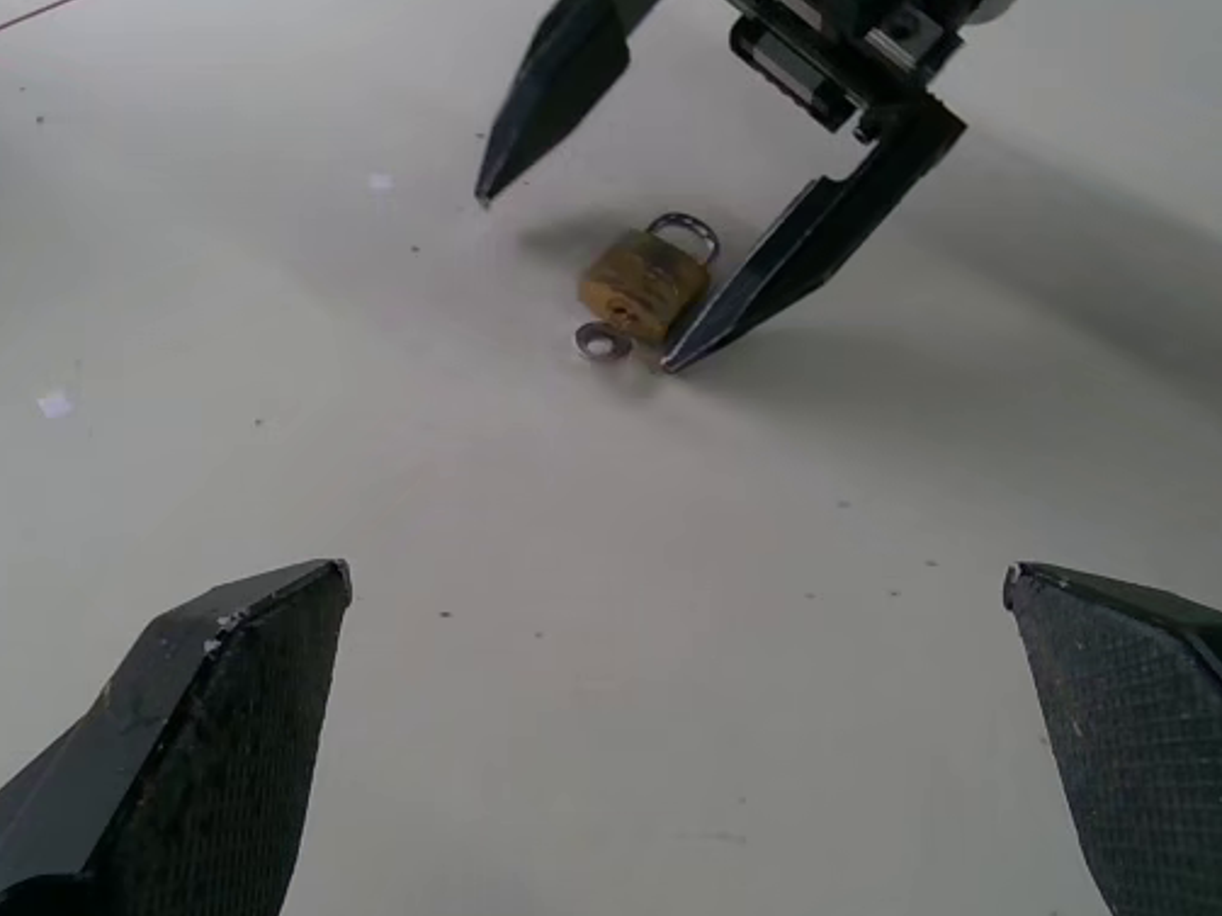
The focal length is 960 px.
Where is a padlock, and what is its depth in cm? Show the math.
Location: (647, 283)
Edges: (620, 240), (687, 307)
Size in pixels = √((687 - 620)² + (307 - 240)²) = 95 px
Actual size ≈ 2.3 cm
Distance = focal length × actual size / size in pixels = 960 × 2.3 / 95 = 23.2 cm
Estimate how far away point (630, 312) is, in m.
0.221
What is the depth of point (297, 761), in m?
0.084
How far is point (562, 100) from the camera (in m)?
0.229
